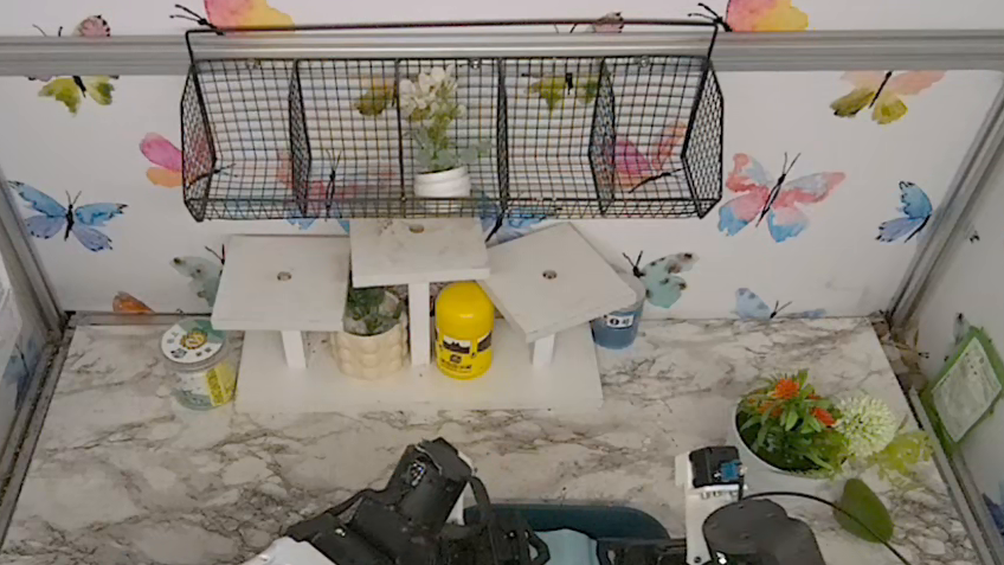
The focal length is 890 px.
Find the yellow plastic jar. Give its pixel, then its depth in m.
(464, 309), 1.077 m
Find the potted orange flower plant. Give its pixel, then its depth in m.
(851, 436), 0.919 m
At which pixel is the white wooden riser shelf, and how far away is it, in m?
(449, 318), 1.087 m
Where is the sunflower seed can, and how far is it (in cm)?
(201, 359), 107.7 cm
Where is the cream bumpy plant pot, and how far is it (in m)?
(374, 332), 1.131 m
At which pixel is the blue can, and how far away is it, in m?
(612, 331), 1.179 m
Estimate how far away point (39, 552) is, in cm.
100.6
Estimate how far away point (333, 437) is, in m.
1.108
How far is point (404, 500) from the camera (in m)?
0.683
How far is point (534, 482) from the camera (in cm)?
106.4
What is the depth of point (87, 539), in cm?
102.0
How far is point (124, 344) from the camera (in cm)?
121.0
